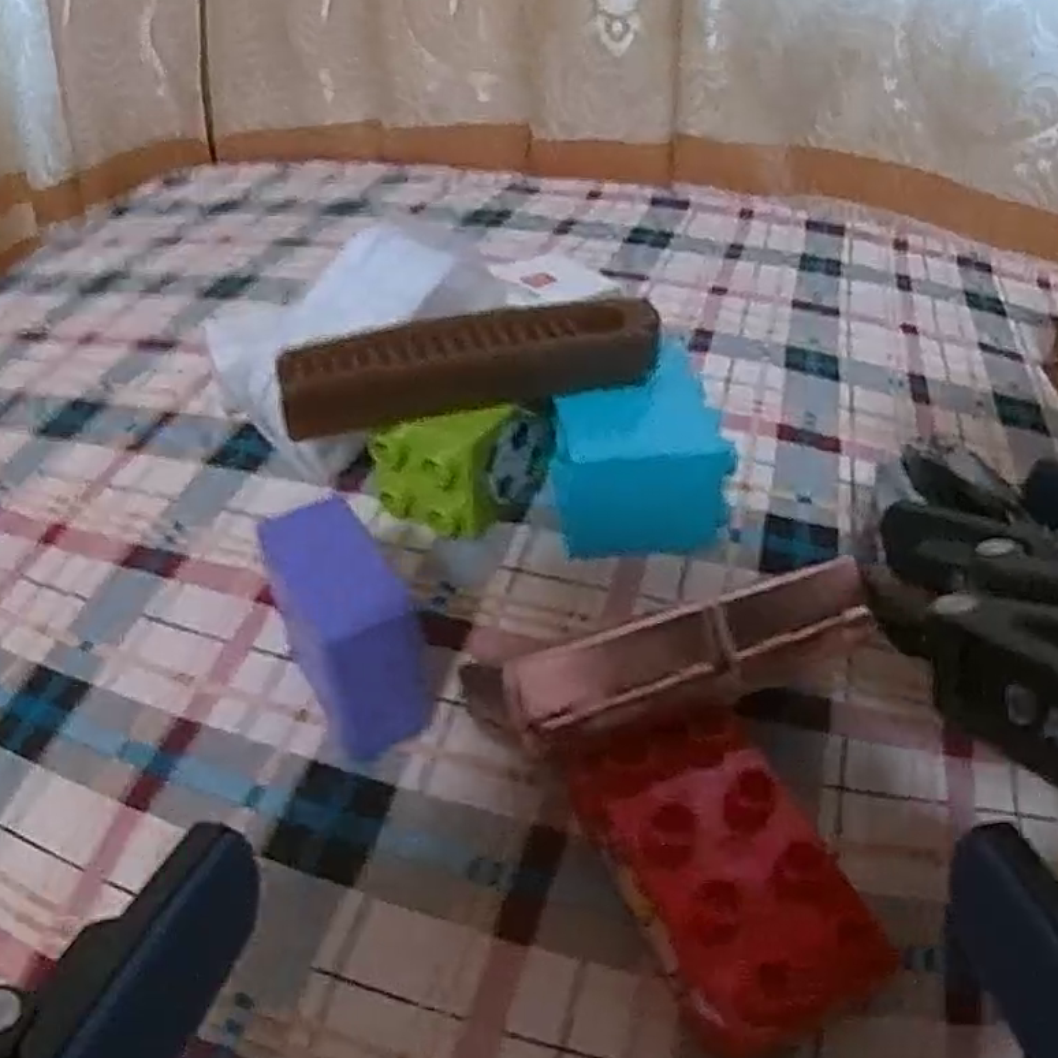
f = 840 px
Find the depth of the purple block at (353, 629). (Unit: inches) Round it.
6 in

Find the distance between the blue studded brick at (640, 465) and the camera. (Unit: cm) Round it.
20 cm

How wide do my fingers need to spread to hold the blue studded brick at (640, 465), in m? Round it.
0.05 m

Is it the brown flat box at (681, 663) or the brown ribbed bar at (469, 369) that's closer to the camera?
the brown flat box

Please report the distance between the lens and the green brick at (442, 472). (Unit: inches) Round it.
8 in

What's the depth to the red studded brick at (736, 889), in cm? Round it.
13 cm

